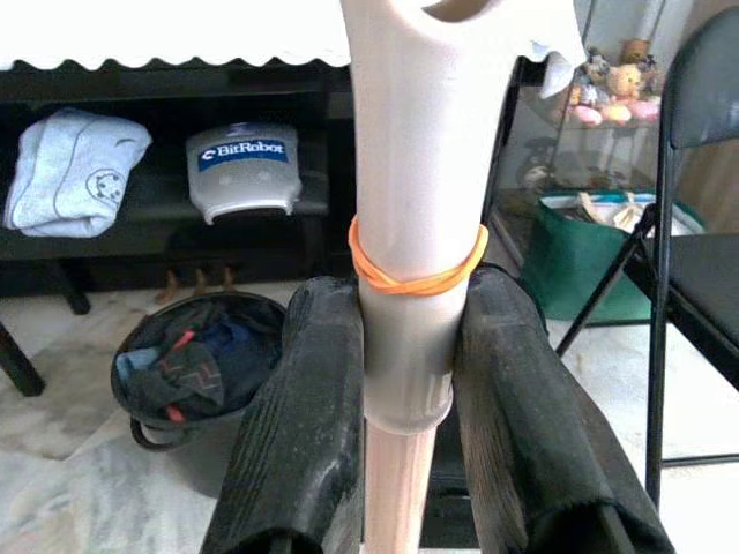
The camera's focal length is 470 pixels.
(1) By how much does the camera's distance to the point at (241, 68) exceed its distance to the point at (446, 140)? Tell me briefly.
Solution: I'd say 58.2 centimetres.
